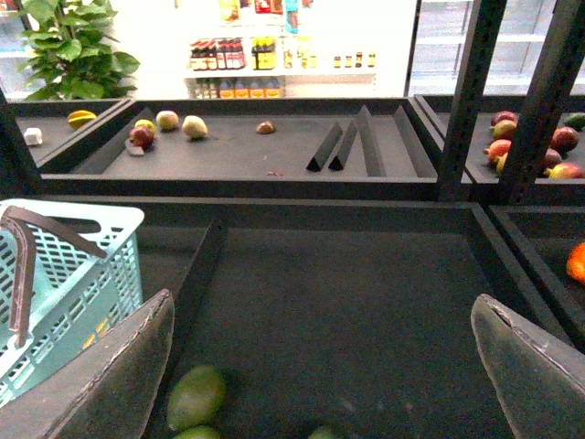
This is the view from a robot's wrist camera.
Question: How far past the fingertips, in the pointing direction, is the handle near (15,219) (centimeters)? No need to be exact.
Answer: 22 cm.

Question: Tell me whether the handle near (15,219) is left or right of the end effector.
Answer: Left.

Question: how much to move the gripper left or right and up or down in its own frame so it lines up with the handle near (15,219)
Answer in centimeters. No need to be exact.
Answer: Left by 27 cm and down by 9 cm.

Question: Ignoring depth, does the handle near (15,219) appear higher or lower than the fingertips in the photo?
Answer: Higher.

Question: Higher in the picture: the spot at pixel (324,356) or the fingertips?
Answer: The fingertips.

